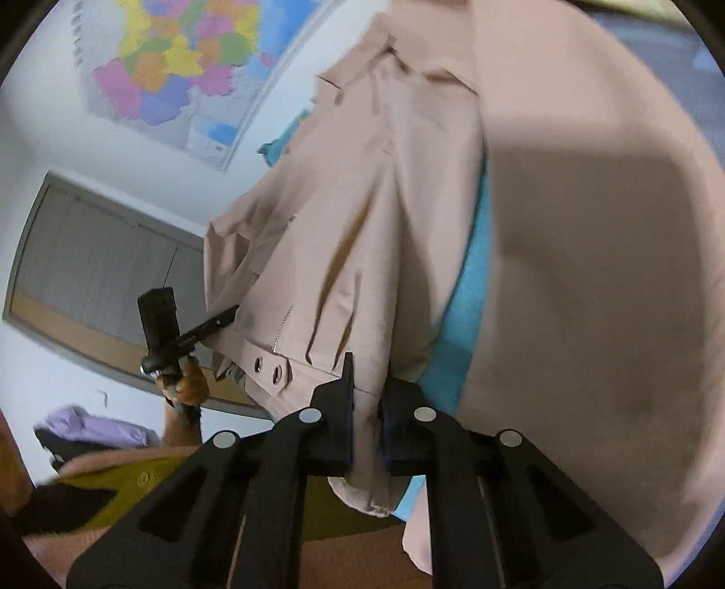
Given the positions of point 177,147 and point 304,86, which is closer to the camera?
point 304,86

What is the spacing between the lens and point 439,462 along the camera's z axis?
0.060 metres

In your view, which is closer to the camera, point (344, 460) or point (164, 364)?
point (344, 460)

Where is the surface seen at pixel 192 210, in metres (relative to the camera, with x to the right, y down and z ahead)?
(-0.859, -0.451, 1.174)

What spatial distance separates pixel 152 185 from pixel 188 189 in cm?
24.4

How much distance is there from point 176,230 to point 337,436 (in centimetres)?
170.5

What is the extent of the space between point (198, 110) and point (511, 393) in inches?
32.03

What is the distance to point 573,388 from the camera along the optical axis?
0.082 metres

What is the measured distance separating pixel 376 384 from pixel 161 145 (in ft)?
3.357

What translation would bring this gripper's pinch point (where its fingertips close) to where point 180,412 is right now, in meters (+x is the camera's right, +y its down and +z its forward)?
(-0.281, 0.137, 0.208)

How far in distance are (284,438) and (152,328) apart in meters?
0.350

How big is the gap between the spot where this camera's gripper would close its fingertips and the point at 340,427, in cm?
5.1

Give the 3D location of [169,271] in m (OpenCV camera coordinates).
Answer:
(-1.105, -0.165, 1.315)

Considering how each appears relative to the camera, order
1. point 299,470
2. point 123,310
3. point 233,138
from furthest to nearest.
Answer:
1. point 123,310
2. point 233,138
3. point 299,470

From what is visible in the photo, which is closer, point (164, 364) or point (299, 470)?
point (299, 470)

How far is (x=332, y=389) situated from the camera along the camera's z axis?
0.319 feet

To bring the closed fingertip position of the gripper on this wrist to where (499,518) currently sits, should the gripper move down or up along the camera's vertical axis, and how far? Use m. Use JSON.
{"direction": "down", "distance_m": 0.022}

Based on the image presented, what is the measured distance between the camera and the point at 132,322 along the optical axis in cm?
118.9

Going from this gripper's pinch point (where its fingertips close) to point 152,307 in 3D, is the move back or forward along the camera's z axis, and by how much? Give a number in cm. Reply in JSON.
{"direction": "forward", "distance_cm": 17.4}

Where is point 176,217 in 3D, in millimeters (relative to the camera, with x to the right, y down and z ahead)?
(-1051, -467, 1274)

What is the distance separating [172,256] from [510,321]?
1.695 meters

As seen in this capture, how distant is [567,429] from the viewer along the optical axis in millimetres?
77

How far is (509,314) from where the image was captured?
4.35 inches

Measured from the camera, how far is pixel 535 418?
89 mm

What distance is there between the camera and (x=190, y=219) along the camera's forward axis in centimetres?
130.2

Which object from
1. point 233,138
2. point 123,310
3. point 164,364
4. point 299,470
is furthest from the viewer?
point 123,310

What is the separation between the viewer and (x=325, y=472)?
68 mm
